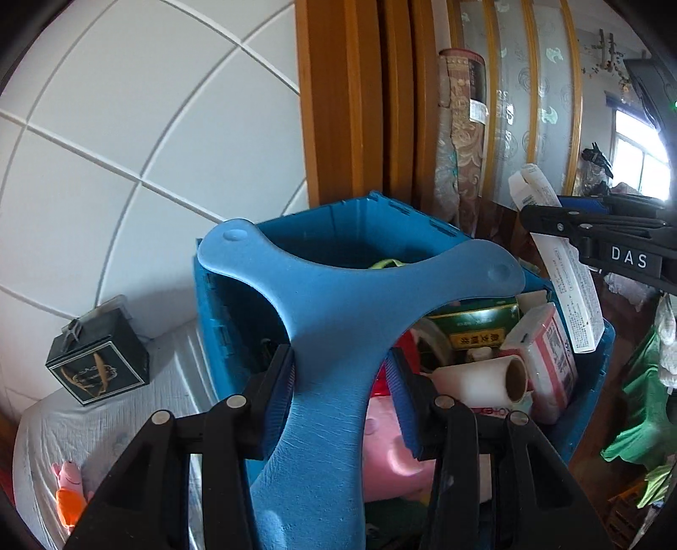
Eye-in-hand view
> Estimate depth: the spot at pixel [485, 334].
29.7 centimetres.
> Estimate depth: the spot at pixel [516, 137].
84.5 centimetres.
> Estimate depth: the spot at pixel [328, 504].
7.4 centimetres.
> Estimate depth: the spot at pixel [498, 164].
98.8 centimetres.
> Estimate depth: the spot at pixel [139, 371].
47.8 centimetres.
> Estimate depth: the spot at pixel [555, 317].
21.0 centimetres.
